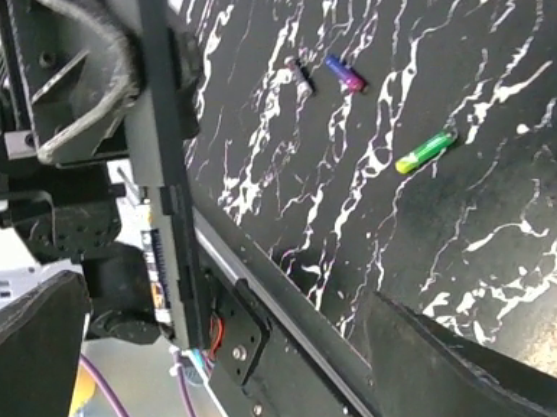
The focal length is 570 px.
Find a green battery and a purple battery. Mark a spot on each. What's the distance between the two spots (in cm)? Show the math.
Green battery: at (439, 142), depth ~ 36.8 cm
Purple battery: at (352, 80), depth ~ 43.4 cm
Offset across the image ~ 7.2 cm
Depth offset = 43.4 - 36.8 = 6.6 cm
Straight-line distance = sqrt(offset across the image**2 + depth offset**2) = sqrt(7.2**2 + 6.6**2) = 9.8 cm
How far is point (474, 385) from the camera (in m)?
0.085
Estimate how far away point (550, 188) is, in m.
0.315
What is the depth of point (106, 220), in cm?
36.7
